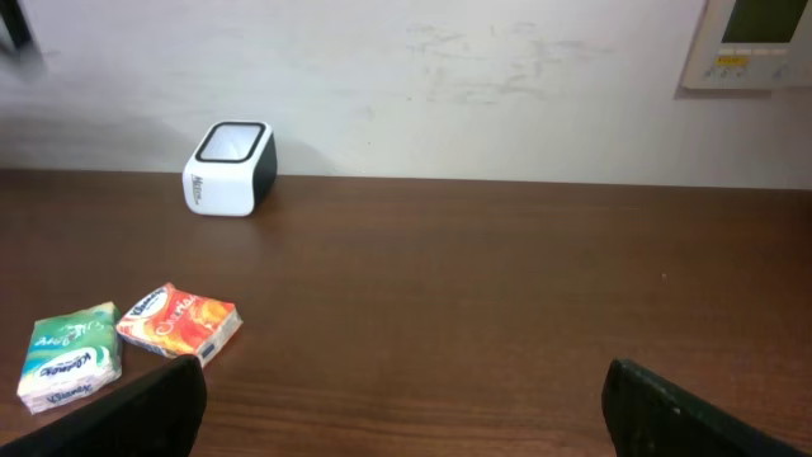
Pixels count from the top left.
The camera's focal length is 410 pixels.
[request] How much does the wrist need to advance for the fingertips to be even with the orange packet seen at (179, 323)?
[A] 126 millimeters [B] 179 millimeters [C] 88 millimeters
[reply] B
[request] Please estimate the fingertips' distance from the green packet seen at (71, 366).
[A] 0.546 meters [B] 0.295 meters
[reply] B
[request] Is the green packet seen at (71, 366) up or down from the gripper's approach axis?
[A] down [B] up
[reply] A
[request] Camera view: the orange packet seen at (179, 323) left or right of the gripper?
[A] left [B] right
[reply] A
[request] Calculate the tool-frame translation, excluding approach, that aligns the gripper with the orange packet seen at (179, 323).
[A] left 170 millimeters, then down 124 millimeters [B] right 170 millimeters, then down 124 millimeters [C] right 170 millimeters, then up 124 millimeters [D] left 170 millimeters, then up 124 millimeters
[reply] A
